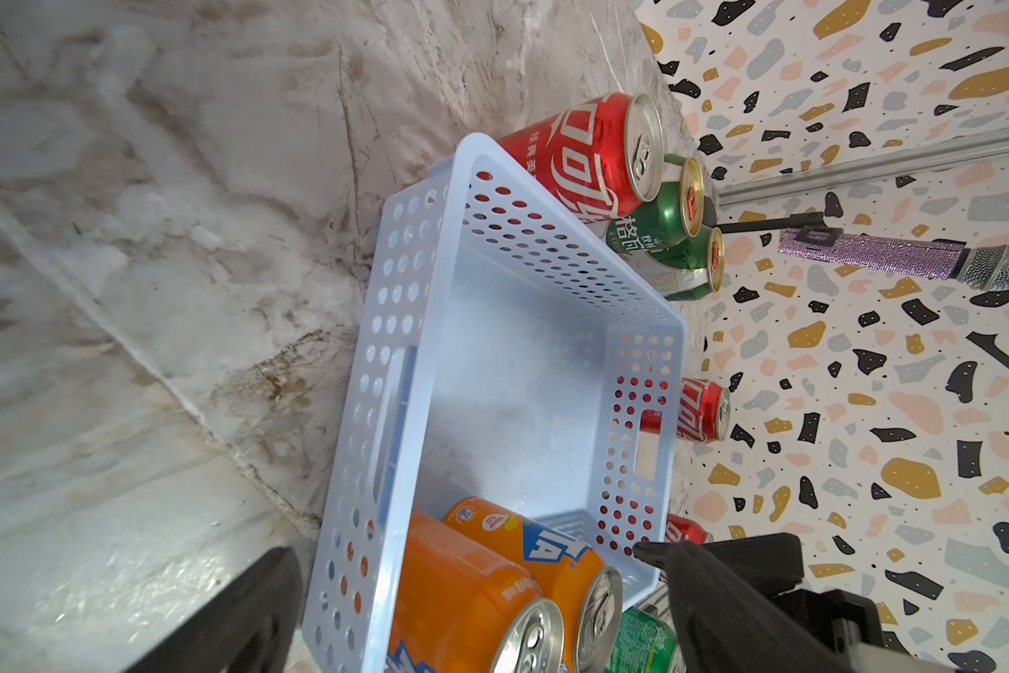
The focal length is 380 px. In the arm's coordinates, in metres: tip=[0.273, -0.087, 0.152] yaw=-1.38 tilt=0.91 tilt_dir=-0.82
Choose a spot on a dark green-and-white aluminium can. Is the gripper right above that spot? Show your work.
Dark green-and-white aluminium can: at (667, 221)
Where the gripper would land: (276, 449)
Gap right in the image ≈ 0.224 m
Gap up in the image ≈ 0.128 m
Image right, in the arm's axes = (cos(yaw), sin(yaw)) = (cos(-1.38), sin(-1.38)) = (0.190, -0.982)
Image up, in the arm's axes = (-sin(yaw), cos(yaw)) = (0.982, 0.190)
Move = gap right · image right + gap up · image up = 0.224 · (0.190, -0.982) + 0.128 · (0.982, 0.190) = (0.168, -0.196) m
Goal = tip + move = (0.273, -0.087) + (0.168, -0.196) = (0.441, -0.283) m
Distance to move = √(0.168² + (-0.196)²) = 0.258 m
Lined up (within 0.02 m)? 0.258 ≥ 0.02, so no
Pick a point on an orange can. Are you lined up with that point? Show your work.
Orange can: at (573, 575)
Where the gripper would land: (276, 449)
Gap right in the image ≈ 0.108 m
Gap up in the image ≈ -0.065 m
Image right, in the arm's axes = (cos(yaw), sin(yaw)) = (cos(-1.38), sin(-1.38)) = (0.190, -0.982)
Image up, in the arm's axes = (-sin(yaw), cos(yaw)) = (0.982, 0.190)
Move = gap right · image right + gap up · image up = 0.108 · (0.190, -0.982) + (-0.065) · (0.982, 0.190) = (-0.043, -0.118) m
Goal = tip + move = (0.273, -0.087) + (-0.043, -0.118) = (0.230, -0.205) m
Distance to move = √((-0.043)² + (-0.118)²) = 0.126 m
Lined up (within 0.02 m)? 0.126 ≥ 0.02, so no
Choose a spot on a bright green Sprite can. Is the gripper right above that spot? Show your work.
Bright green Sprite can: at (645, 648)
Where the gripper would land: (276, 449)
Gap right in the image ≈ 0.262 m
Gap up in the image ≈ -0.200 m
Image right, in the arm's axes = (cos(yaw), sin(yaw)) = (cos(-1.38), sin(-1.38)) = (0.190, -0.982)
Image up, in the arm's axes = (-sin(yaw), cos(yaw)) = (0.982, 0.190)
Move = gap right · image right + gap up · image up = 0.262 · (0.190, -0.982) + (-0.200) · (0.982, 0.190) = (-0.147, -0.295) m
Goal = tip + move = (0.273, -0.087) + (-0.147, -0.295) = (0.126, -0.382) m
Distance to move = √((-0.147)² + (-0.295)²) = 0.330 m
Lined up (within 0.02 m)? 0.330 ≥ 0.02, so no
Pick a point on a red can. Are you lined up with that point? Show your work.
Red can: at (592, 153)
Where the gripper would land: (276, 449)
Gap right in the image ≈ 0.127 m
Gap up in the image ≈ 0.146 m
Image right, in the arm's axes = (cos(yaw), sin(yaw)) = (cos(-1.38), sin(-1.38)) = (0.190, -0.982)
Image up, in the arm's axes = (-sin(yaw), cos(yaw)) = (0.982, 0.190)
Move = gap right · image right + gap up · image up = 0.127 · (0.190, -0.982) + 0.146 · (0.982, 0.190) = (0.168, -0.097) m
Goal = tip + move = (0.273, -0.087) + (0.168, -0.097) = (0.441, -0.184) m
Distance to move = √(0.168² + (-0.097)²) = 0.194 m
Lined up (within 0.02 m)? 0.194 ≥ 0.02, so no
